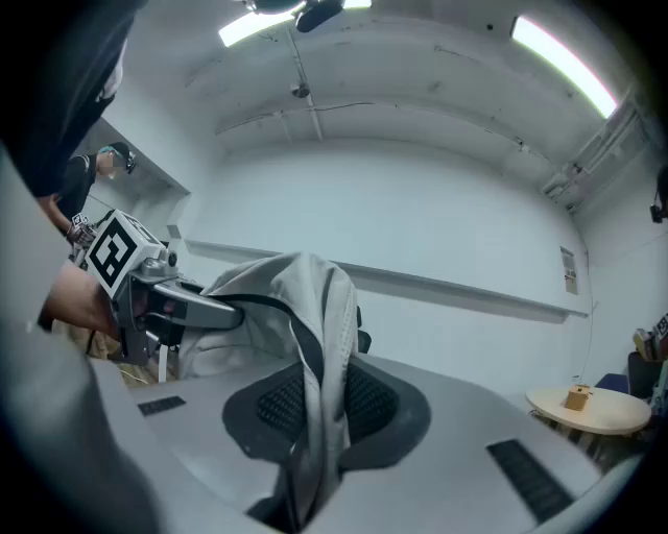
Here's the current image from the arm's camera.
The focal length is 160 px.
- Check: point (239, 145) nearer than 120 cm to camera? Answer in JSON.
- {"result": false}
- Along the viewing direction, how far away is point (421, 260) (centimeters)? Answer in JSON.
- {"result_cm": 107}
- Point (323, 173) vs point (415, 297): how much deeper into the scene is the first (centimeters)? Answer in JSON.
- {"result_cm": 27}
